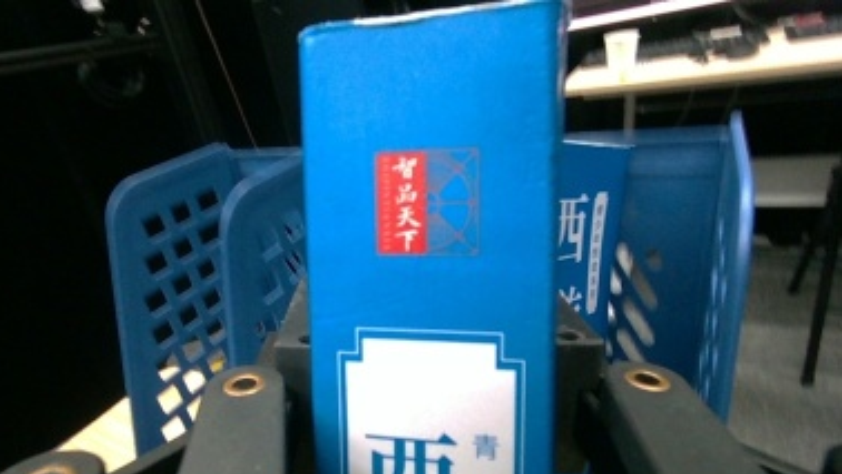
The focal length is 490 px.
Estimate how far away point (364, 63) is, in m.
0.064
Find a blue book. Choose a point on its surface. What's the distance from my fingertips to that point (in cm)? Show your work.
Where the fingertips would meet: pixel (416, 294), depth: about 11.2 cm
Blue book: pixel (428, 85), depth: about 6.3 cm
Forward = object depth - fingertip depth = 6.3 - 11.2 = -4.9 cm
Right of the fingertips: about -0.2 cm
Down from the fingertips: about -3.0 cm
Distance = sqrt(forward^2 + right^2 + down^2) = sqrt((-4.9)^2 + (-0.2)^2 + (-3.0)^2) = 5.7 cm
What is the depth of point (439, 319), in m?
0.068
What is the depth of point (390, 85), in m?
0.064
